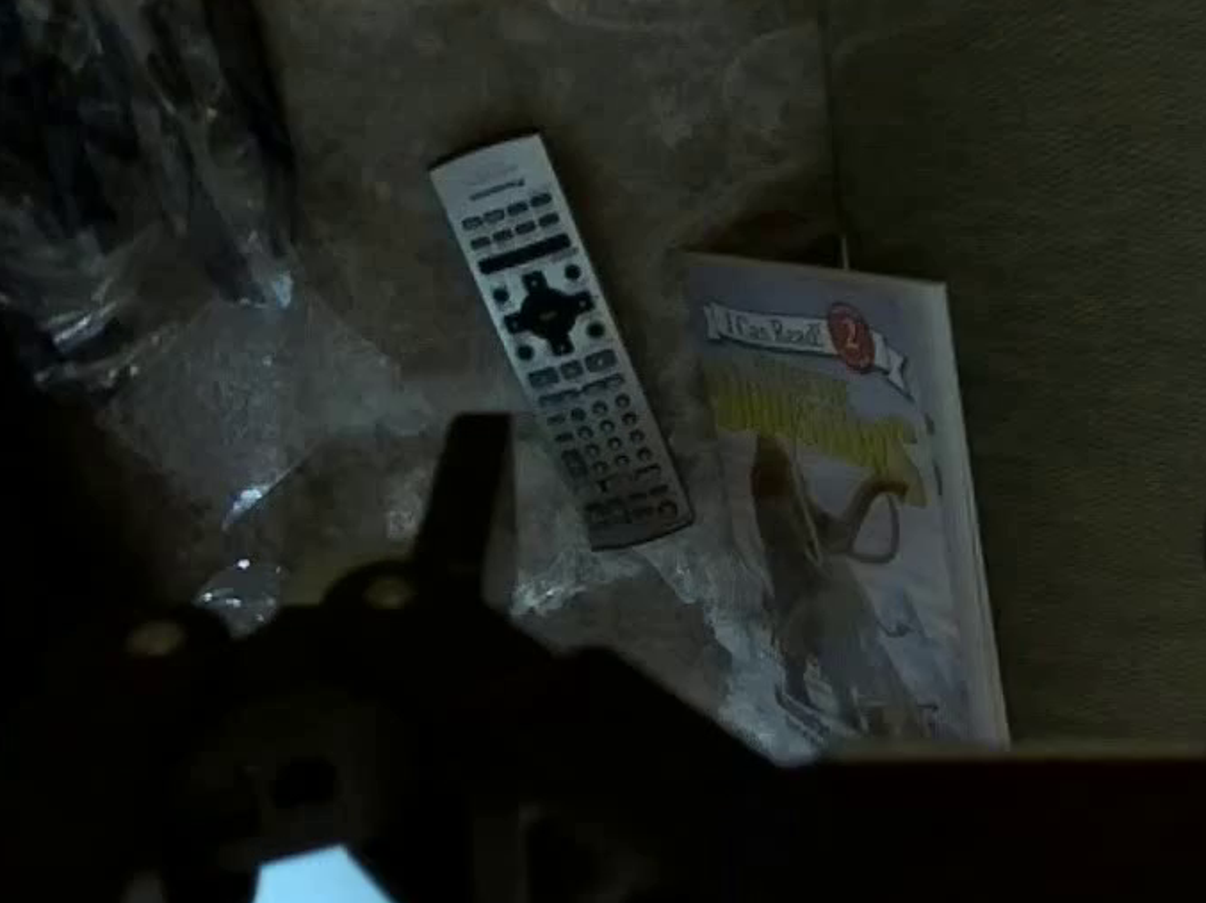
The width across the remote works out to 0.05 meters.
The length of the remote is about 0.19 meters.
